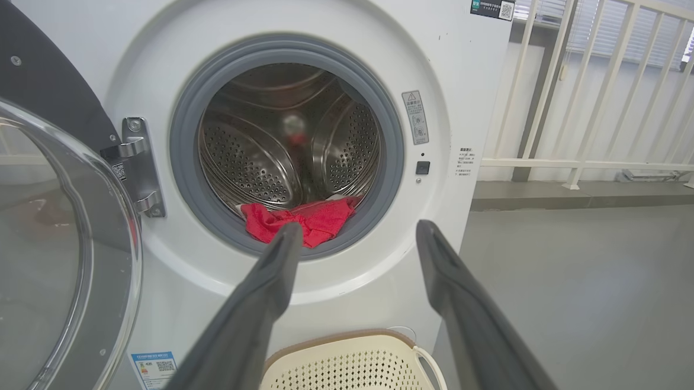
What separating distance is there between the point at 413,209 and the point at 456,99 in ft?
0.582

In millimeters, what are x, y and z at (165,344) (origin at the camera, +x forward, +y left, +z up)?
(504, 322, -265)

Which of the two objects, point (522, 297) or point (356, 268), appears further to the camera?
point (522, 297)

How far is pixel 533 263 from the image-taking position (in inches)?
41.09

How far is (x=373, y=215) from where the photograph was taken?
18.77 inches

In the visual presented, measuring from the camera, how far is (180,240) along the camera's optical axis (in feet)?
1.425

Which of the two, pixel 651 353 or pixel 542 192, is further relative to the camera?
pixel 542 192

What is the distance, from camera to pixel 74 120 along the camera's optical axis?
0.906 ft

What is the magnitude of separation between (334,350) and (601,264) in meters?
1.147

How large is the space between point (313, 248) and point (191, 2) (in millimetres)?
361

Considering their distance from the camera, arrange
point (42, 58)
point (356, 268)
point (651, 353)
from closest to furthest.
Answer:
point (42, 58) → point (356, 268) → point (651, 353)

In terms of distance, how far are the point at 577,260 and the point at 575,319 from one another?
14.80 inches

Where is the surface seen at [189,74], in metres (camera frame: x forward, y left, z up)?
(0.353, 0.189, 0.145)

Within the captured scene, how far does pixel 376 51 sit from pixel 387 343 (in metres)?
0.495

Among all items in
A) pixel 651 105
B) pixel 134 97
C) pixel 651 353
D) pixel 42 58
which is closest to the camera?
pixel 42 58

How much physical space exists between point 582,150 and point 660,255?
62.6 cm

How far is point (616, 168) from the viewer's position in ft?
5.133

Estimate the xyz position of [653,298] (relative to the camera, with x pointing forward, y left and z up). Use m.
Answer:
(0.884, -1.042, -0.352)

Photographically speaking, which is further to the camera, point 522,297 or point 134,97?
point 522,297

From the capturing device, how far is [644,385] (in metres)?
0.602

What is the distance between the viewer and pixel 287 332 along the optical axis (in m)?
0.515

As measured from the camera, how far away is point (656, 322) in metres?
0.786

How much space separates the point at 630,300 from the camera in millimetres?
872
